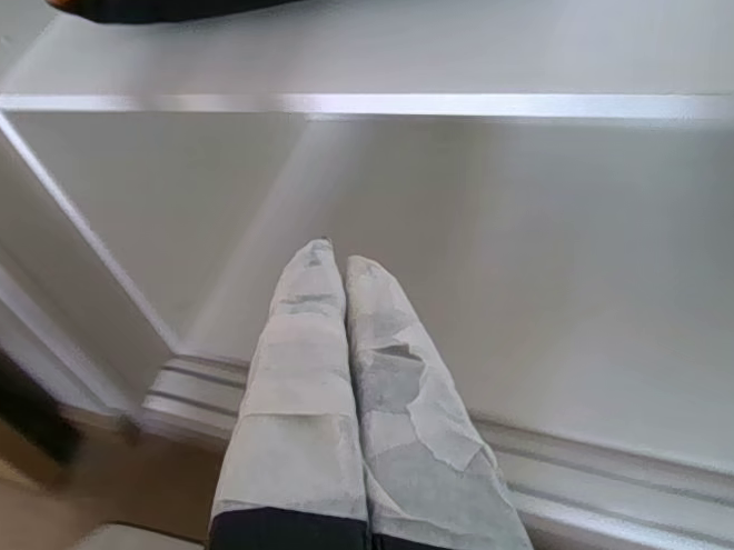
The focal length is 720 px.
Tell me which of pixel (534, 339) and pixel (60, 441) is more distant from the lens.
Answer:
pixel (60, 441)
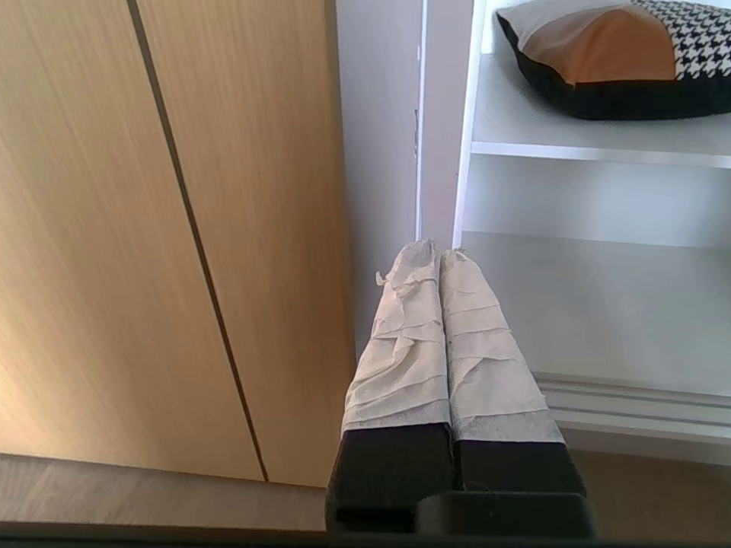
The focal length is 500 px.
Tell me which of pixel (708, 331) and pixel (221, 147) is more distant from the lens.
Answer:
pixel (708, 331)
